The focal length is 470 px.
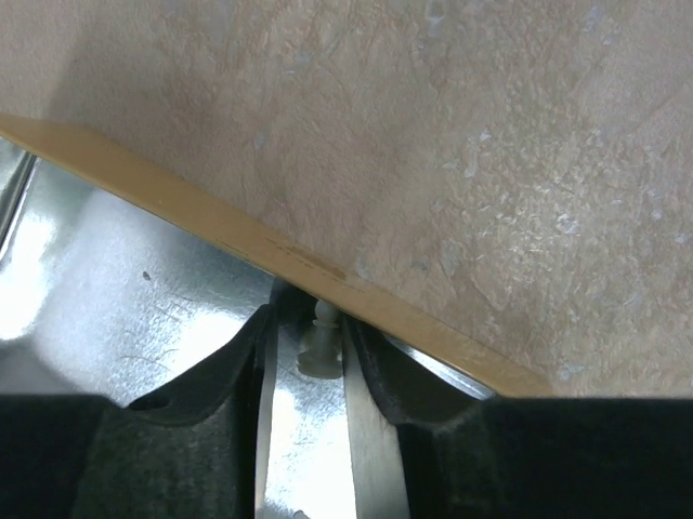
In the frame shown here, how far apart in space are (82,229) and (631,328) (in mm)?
181

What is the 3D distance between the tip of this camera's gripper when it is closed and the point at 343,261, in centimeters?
2.1

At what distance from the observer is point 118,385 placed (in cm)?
15.9

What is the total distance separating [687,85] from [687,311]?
69 mm

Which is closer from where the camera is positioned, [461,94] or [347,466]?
[461,94]

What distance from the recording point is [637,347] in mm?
157

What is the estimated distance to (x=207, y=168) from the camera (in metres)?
0.147

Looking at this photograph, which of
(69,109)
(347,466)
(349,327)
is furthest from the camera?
(347,466)

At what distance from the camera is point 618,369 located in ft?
0.521

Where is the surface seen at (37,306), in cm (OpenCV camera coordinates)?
(-10.6, 1.6, 15.3)

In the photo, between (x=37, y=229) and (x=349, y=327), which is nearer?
(x=349, y=327)

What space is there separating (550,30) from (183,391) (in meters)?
0.138

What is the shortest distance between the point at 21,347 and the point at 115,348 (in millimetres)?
34

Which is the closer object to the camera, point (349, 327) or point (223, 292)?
point (349, 327)

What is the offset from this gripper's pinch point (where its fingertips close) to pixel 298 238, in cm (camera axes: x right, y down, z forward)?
(-0.4, -2.4, 0.2)

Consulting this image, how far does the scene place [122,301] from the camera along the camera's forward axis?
0.153 m

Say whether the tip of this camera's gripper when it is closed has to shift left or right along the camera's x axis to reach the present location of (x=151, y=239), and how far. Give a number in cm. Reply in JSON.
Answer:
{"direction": "left", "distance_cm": 5.2}

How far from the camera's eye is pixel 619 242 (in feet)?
0.495

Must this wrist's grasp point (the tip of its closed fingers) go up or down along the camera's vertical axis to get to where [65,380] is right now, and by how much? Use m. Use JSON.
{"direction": "down", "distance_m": 0.025}

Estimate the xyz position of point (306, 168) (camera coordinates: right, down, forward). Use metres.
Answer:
(-0.013, -0.029, 0.147)

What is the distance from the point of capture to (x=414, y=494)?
0.056m

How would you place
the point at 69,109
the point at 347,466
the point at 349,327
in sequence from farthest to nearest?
the point at 347,466, the point at 69,109, the point at 349,327

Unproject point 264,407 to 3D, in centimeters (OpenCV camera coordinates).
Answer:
(-1.9, 3.4, 10.8)

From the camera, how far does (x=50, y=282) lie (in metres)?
0.151

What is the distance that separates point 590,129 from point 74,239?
16.5cm

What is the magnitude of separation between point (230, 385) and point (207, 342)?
0.262ft

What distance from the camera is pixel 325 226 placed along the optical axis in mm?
150
